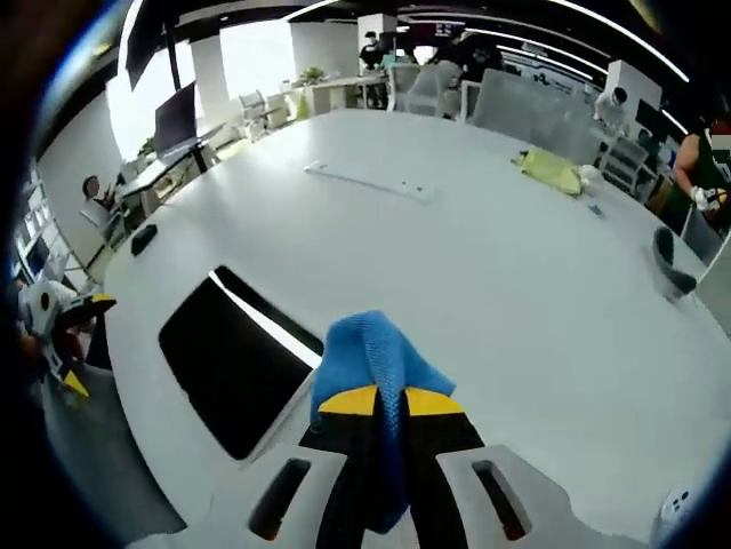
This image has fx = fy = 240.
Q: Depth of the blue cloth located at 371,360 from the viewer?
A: 4.6 inches
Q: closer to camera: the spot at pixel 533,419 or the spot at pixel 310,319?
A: The spot at pixel 533,419
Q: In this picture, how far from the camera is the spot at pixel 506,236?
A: 12.8 inches
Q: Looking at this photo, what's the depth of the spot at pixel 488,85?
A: 24.6 inches
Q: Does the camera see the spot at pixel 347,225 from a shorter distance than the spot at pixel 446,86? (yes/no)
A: Yes
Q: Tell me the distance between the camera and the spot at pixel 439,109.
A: 62.3 inches
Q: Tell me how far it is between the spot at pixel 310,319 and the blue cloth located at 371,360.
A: 5.9 inches
